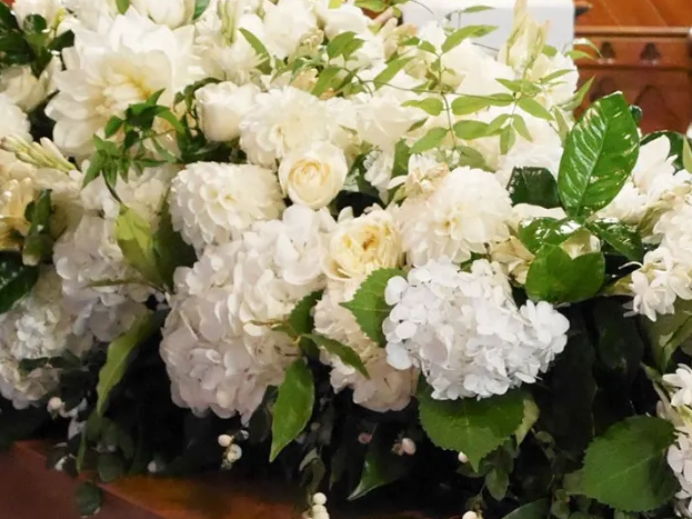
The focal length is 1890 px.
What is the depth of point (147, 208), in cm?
226.1
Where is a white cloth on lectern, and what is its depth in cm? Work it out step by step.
Location: (495, 15)
Endpoints: (402, 8), (573, 19)
Size in pixels = sqrt((573 - 402)**2 + (19 - 8)**2) = 171 px
Real size ~ 39.1 cm
Distance = focal length * real size / size in pixels = 1890 * 39.1 / 171 = 432.2 cm
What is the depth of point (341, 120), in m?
2.263
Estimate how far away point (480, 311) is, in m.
2.041
